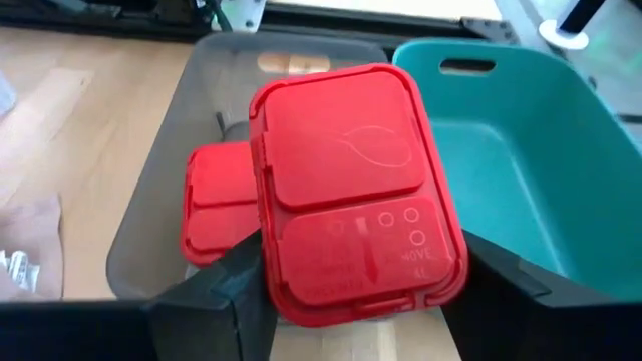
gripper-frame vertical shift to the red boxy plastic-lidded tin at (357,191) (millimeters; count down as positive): -26
